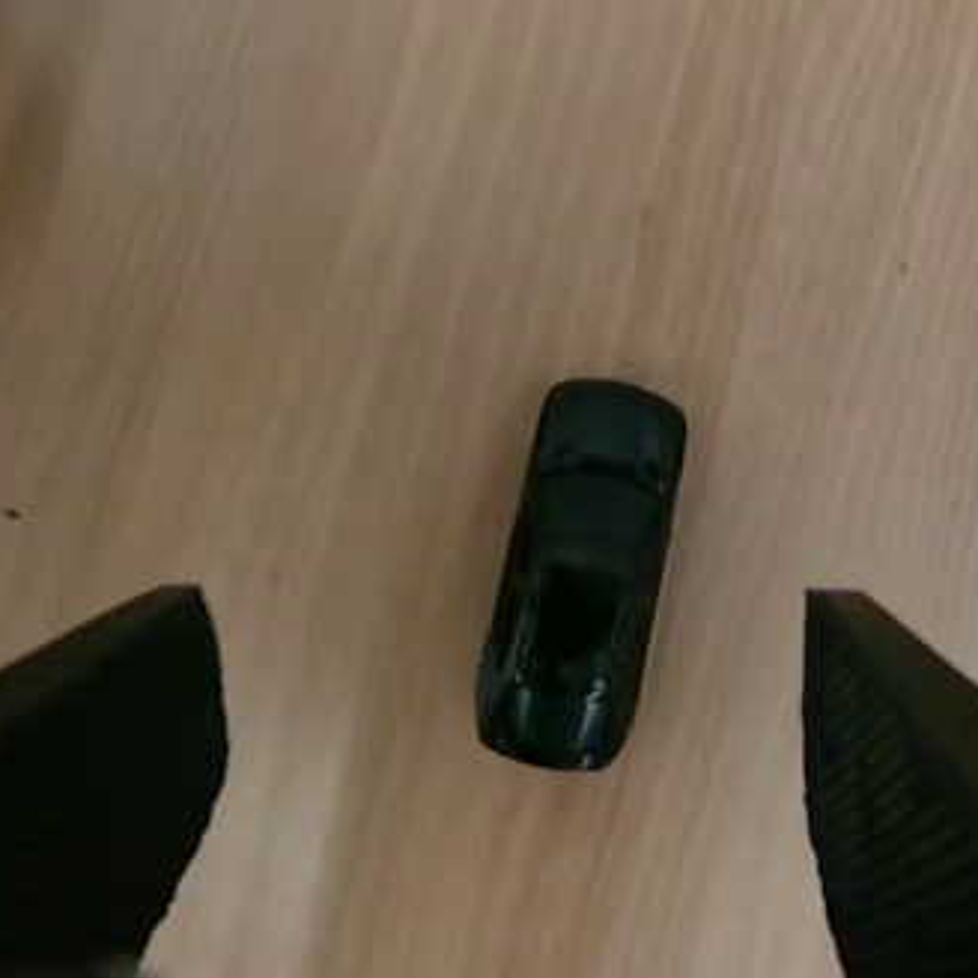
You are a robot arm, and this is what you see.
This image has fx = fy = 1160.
Input: how long is the thing, the car at (582, 573)
Output: 6.7 cm
Input: Teleop here, how wide is the car at (582, 573) so I can set the jaws?
Output: 2.7 cm
